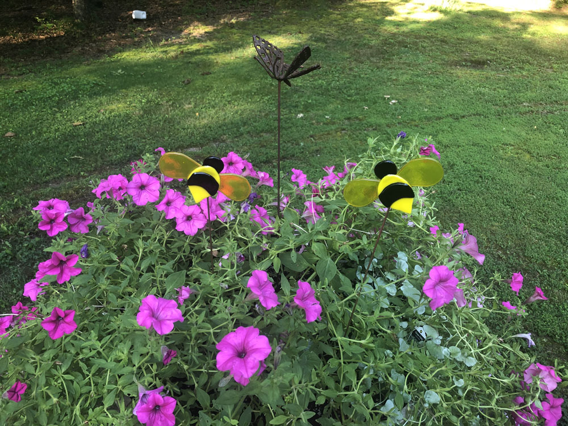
The physical length of the pair of insect wings near (x=394, y=184) comes to roughly 0.165 m.
The yellow glass body segment near (x=199, y=189) measures 0.051 m across.
A gripper closing on the magenta petunia bloom near (x=242, y=353) needs an opening of about 0.073 m.
